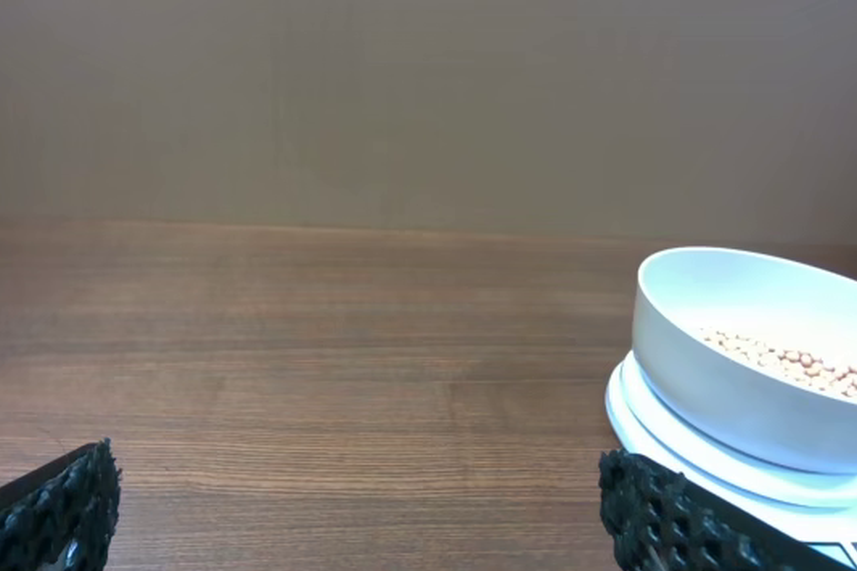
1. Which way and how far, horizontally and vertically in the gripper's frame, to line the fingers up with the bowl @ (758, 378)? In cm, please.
18.2 cm right and 7.3 cm down
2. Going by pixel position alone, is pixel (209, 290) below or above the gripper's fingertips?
above
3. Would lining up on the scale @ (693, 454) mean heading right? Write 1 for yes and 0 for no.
1
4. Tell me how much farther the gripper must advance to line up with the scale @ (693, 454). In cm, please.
14.8 cm
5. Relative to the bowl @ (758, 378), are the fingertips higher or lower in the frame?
lower
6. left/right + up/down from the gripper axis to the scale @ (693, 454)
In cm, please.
17.8 cm right and 13.6 cm down
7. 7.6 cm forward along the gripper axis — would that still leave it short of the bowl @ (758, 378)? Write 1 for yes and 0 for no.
1
